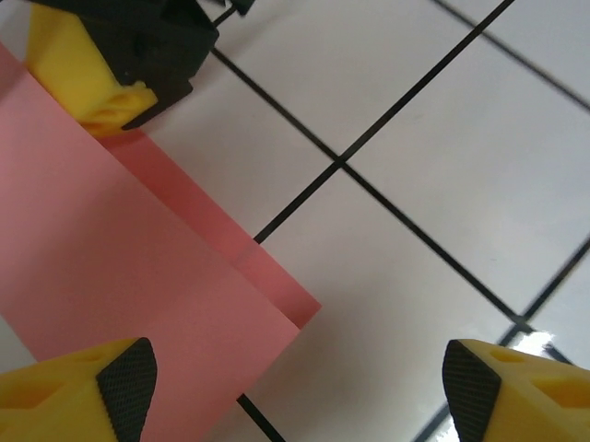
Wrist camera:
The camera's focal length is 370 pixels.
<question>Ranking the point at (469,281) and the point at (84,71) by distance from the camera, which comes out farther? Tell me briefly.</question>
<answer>The point at (469,281) is the farther one.</answer>
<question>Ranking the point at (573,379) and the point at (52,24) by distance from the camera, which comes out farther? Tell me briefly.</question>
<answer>The point at (52,24) is the farther one.</answer>
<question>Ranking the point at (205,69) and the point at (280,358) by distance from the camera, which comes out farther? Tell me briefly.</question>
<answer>The point at (205,69) is the farther one.</answer>
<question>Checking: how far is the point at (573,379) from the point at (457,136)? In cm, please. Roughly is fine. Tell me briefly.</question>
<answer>12 centimeters</answer>
